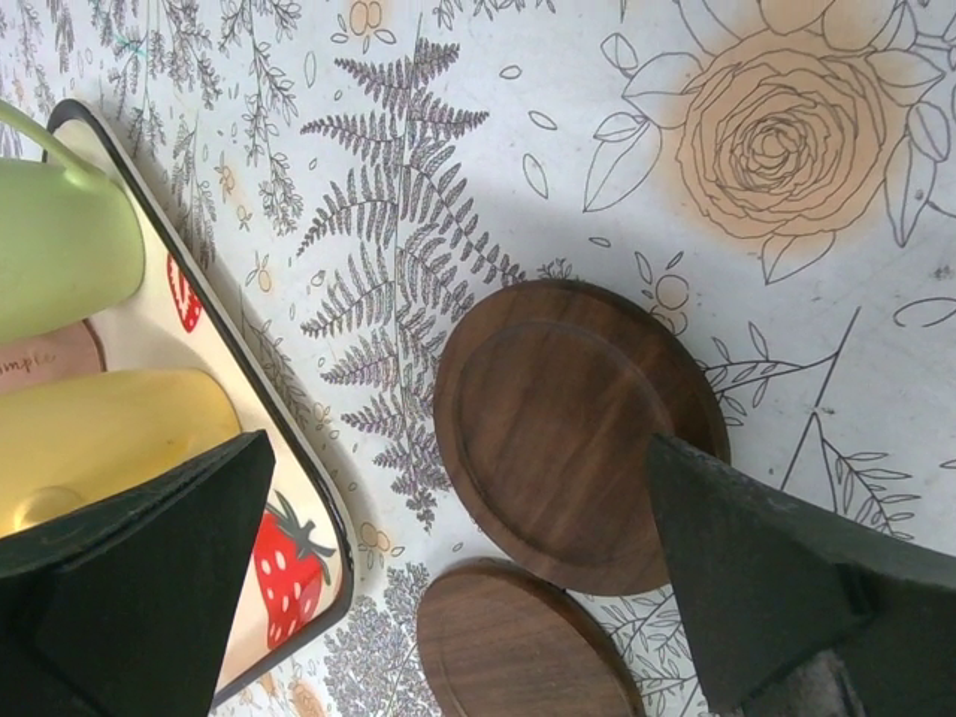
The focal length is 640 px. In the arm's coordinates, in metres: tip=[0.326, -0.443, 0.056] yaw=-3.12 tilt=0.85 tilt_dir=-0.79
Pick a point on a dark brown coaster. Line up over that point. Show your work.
Dark brown coaster: pixel (571, 380)
Where the gripper would land: (540, 403)
Offset right in the picture ≈ 0.010 m
Offset up in the picture ≈ 0.009 m
Picture right, in the arm's axes = (cos(yaw), sin(yaw)) = (cos(-3.12), sin(-3.12)) = (-1.000, -0.022)
Picture up, in the arm's axes = (-sin(yaw), cos(yaw)) = (0.022, -1.000)
Move = offset right × picture right + offset up × picture up = 0.010 × (-1.000, -0.022) + 0.009 × (0.022, -1.000) = (-0.010, -0.009) m
Target = tip + move = (0.326, -0.443) + (-0.010, -0.009) = (0.316, -0.452) m
Length of the move = √((-0.010)² + (-0.009)²) = 0.013 m
Lined up before the move (within 0.02 m)? 0.013 < 0.02, so yes
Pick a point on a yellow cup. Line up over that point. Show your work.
Yellow cup: pixel (29, 451)
Where the gripper would land: (540, 403)
Offset right in the picture ≈ -0.158 m
Offset up in the picture ≈ -0.032 m
Picture right, in the arm's axes = (cos(yaw), sin(yaw)) = (cos(-3.12), sin(-3.12)) = (-1.000, -0.022)
Picture up, in the arm's axes = (-sin(yaw), cos(yaw)) = (0.022, -1.000)
Move = offset right × picture right + offset up × picture up = -0.158 × (-1.000, -0.022) + (-0.032) × (0.022, -1.000) = (0.157, 0.035) m
Target = tip + move = (0.326, -0.443) + (0.157, 0.035) = (0.483, -0.408) m
Length of the move = √(0.157² + 0.035²) = 0.161 m
Lined up before the move (within 0.02 m)? 0.161 ≥ 0.02, so no
